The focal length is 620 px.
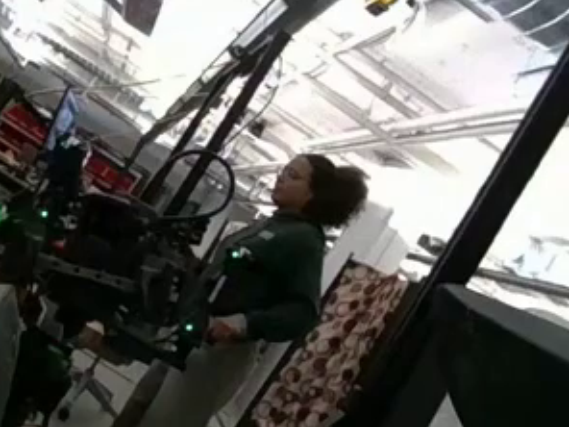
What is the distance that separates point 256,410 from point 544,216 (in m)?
2.432

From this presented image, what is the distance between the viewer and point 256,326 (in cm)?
197.3

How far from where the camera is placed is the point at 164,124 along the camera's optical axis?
4.694 metres

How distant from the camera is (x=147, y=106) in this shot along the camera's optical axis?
16.998 ft

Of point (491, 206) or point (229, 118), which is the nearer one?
point (491, 206)

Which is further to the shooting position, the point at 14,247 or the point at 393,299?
the point at 393,299

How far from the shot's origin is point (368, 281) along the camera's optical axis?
4707 mm

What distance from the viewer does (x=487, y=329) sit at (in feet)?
0.319

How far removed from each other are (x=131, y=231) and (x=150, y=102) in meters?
4.793

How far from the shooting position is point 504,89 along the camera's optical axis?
3.838 meters

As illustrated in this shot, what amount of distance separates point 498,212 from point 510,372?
739 millimetres

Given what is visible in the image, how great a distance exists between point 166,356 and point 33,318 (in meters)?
1.271

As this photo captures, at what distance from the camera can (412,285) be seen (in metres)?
4.292

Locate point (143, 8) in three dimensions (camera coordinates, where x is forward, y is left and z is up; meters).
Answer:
(4.972, 1.163, 1.680)

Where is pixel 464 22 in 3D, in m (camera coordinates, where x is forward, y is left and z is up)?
(3.600, -0.955, 1.045)

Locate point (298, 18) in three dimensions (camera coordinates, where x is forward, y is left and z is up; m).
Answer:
(3.032, -0.056, 0.935)

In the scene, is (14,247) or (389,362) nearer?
(14,247)

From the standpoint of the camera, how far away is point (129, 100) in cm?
516.5

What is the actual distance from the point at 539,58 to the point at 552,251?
1.514 meters

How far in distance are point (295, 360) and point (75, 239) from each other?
4420 mm

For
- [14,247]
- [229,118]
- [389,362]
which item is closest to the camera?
[14,247]

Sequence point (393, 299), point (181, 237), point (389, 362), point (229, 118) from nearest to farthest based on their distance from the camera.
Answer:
1. point (181, 237)
2. point (389, 362)
3. point (229, 118)
4. point (393, 299)

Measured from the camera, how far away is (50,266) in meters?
0.527
